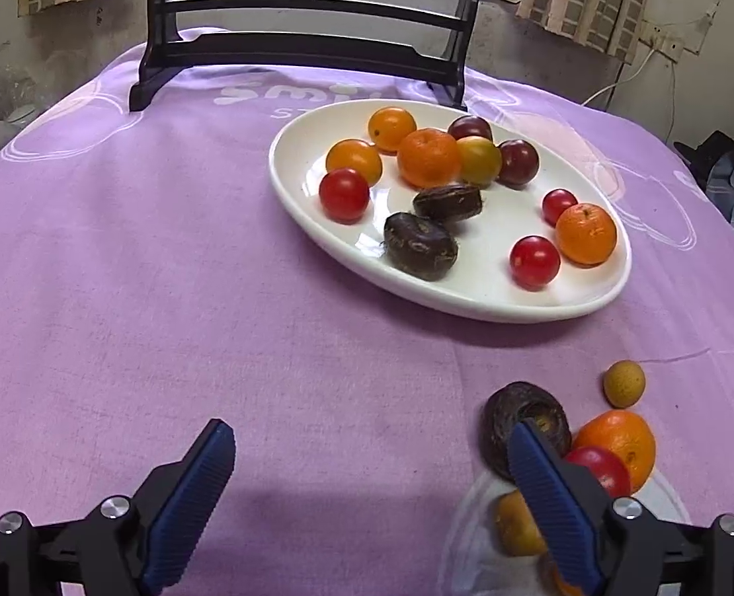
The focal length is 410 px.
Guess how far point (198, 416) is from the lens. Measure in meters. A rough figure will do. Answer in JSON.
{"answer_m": 0.15}
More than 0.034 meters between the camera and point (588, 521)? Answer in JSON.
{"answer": true}
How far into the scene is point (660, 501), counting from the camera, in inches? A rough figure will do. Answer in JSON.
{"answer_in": 6}
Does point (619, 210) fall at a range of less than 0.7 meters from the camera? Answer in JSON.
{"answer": true}
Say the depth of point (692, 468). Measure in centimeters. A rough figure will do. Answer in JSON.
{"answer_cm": 17}
